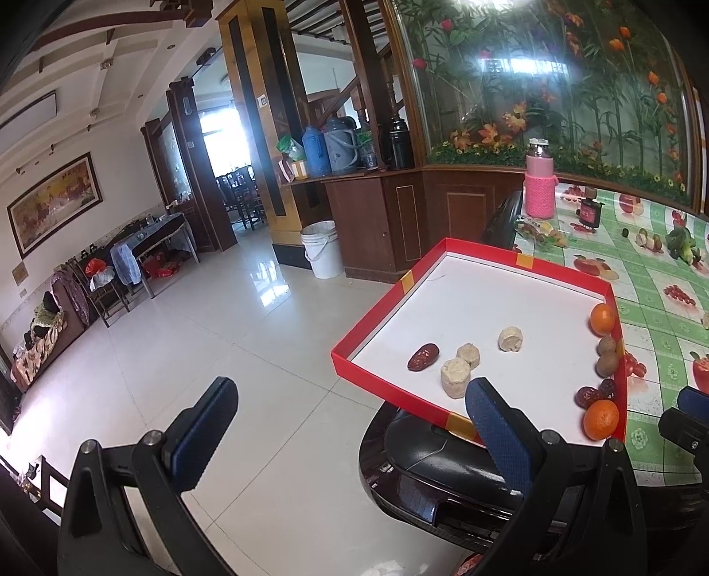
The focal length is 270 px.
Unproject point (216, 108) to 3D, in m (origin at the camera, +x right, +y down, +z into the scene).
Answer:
(-2.507, -3.523, 3.656)

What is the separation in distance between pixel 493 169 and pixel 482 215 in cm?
28.0

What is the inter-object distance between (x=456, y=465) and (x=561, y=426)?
0.09 m

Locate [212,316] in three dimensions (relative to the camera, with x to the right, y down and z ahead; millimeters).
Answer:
(-1070, 131, 1911)

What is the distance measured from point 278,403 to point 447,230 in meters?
1.32

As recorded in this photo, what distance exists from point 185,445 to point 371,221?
162.7 centimetres

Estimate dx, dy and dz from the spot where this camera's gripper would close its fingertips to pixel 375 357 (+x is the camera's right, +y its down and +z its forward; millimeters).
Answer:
(22, 20, 122)

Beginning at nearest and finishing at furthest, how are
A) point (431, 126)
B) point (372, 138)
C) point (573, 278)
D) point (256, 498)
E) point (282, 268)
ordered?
point (573, 278) → point (256, 498) → point (431, 126) → point (372, 138) → point (282, 268)

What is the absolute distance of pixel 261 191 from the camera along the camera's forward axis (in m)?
2.09

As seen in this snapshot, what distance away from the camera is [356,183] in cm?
148.9

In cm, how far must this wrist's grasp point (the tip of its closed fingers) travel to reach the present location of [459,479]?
12.1

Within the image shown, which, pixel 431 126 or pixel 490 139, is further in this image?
pixel 431 126

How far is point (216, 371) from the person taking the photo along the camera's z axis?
139.2cm

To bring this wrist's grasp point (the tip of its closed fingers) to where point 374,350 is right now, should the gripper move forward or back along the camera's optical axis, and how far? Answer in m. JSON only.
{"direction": "forward", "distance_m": 0.129}

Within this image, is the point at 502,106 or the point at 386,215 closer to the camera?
the point at 502,106

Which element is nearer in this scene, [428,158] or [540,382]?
[540,382]

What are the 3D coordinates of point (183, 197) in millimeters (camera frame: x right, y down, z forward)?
(-2481, -1504, 3272)

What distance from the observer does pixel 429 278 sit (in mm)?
345

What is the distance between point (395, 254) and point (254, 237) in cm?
239.3

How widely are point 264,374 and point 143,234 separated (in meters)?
2.61

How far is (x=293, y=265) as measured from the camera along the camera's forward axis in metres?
2.33

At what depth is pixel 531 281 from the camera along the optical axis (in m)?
0.31

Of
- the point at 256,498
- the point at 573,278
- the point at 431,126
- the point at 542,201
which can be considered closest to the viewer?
the point at 573,278

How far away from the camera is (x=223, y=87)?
11.234ft

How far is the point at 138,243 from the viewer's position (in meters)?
2.37

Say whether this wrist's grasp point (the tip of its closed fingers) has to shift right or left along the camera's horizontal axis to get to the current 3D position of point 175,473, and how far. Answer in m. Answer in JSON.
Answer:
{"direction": "left", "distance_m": 0.049}

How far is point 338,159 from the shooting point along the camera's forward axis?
1461 millimetres
